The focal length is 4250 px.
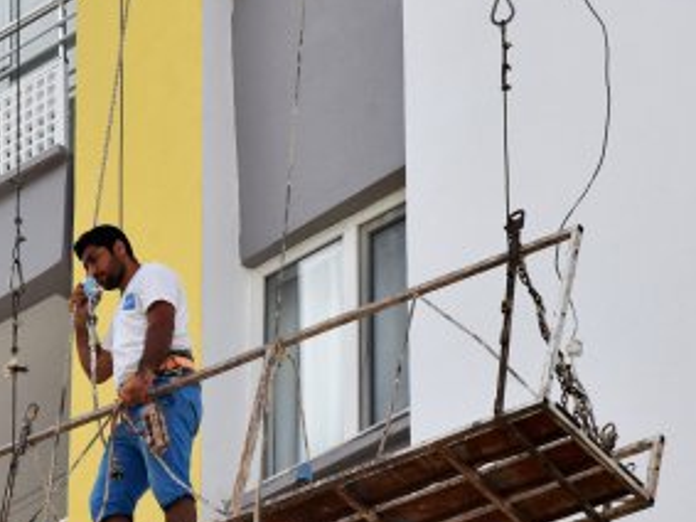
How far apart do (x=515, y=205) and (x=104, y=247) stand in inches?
121

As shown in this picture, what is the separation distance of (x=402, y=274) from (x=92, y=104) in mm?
2987

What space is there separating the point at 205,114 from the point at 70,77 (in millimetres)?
2247

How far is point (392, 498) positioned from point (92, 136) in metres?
7.61

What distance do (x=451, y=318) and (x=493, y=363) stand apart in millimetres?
723

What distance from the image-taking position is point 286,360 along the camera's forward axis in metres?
25.5

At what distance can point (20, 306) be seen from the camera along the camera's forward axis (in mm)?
27918

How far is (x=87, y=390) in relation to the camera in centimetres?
2647

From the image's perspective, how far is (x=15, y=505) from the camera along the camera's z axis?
30.5 meters

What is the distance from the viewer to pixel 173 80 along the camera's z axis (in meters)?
26.9

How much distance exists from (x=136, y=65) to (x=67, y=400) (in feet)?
7.85

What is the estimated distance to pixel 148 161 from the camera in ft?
87.9

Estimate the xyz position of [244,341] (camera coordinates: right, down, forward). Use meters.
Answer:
(-0.63, 0.49, 25.98)

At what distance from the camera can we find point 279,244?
85.2 feet

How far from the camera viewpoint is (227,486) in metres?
25.1

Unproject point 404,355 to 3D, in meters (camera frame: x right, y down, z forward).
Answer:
(0.33, 0.56, 24.96)

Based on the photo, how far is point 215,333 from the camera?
25.8m

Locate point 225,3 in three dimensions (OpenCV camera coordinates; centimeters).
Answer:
(-78, -164, 2713)
